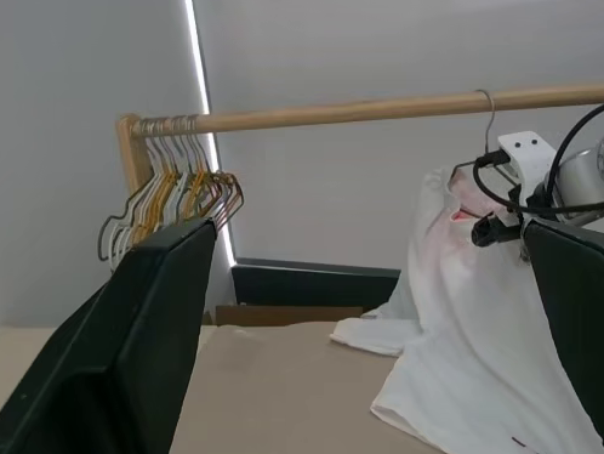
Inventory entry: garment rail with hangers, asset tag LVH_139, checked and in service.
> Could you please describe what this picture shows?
A wooden rail holds a cluster of hangers on the left and a white garment on a hanger on the right, with dark gripper fingers in the foreground and robotic hardware near the garment.
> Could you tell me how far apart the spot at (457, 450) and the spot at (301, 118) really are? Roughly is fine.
Approx. 428mm
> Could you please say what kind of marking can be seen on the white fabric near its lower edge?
There is a small dark red mark on the fabric.
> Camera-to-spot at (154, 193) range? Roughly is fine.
Approx. 668mm
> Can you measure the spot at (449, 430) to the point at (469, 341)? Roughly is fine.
Approx. 141mm
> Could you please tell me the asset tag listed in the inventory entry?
LVH_139
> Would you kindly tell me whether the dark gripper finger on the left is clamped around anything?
No, the left finger does not appear to be clamped around anything.
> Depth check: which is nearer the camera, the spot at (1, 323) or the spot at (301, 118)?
The spot at (301, 118)
